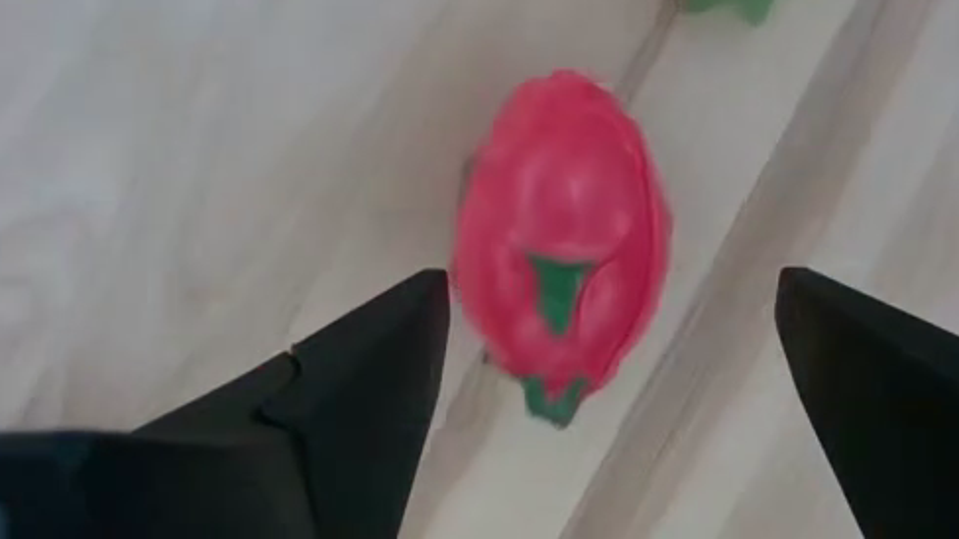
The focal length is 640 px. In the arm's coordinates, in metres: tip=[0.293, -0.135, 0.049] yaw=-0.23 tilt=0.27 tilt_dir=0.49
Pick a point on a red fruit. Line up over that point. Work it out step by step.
Red fruit: pixel (561, 233)
Going straight down, the gripper lands at: (605, 285)
Gap right in the picture ≈ -0.009 m
Gap up in the picture ≈ 0.010 m
Picture right, in the arm's axes = (cos(yaw), sin(yaw)) = (cos(-0.23), sin(-0.23)) = (0.974, -0.228)
Picture up, in the arm's axes = (-sin(yaw), cos(yaw)) = (0.228, 0.974)
Move = gap right × picture right + gap up × picture up = -0.009 × (0.974, -0.228) + 0.010 × (0.228, 0.974) = (-0.006, 0.012) m
New position = tip + move = (0.293, -0.135) + (-0.006, 0.012) = (0.287, -0.123) m
Distance to move = √((-0.006)² + 0.012²) = 0.013 m
Lined up already (within 0.02 m)? 0.013 < 0.02, so yes
